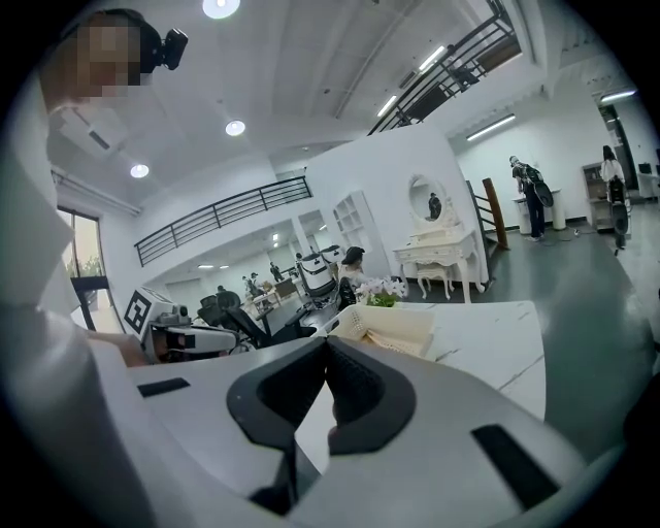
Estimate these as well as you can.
### Which has the larger depth value, point (342, 226) or point (187, 292)?
Point (187, 292)

### I'd like to know the distance between point (341, 127) and point (368, 243). A rough figure will do. Write numbers in words.
Five hundred forty-seven centimetres

### Let me know how far beyond point (368, 243) point (347, 137) sits along the viewing direction. A rough figure will do. Write numbers in words.
Two hundred nineteen centimetres

### How distant is point (350, 121) from point (347, 137)? A rough figure will do. Write numbers in words.
One hundred three centimetres

### Point (342, 226) to point (187, 292), how far? A rough figure will do. Write numbers in words.
Six hundred eight centimetres

### Farther one, point (337, 237) or point (350, 121)?
Point (350, 121)

### i need the depth for point (341, 127)
A rough figure will do. Write numbers in words.
Five hundred nine centimetres

